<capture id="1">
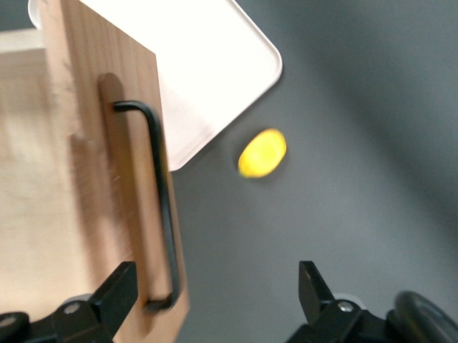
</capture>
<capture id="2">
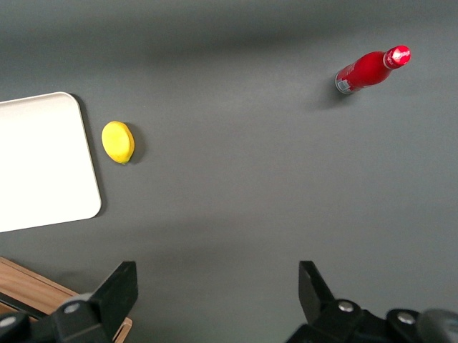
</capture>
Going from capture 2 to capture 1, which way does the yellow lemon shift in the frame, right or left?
Right
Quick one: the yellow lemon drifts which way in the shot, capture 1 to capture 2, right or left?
Left
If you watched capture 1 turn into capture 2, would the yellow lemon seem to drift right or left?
Left
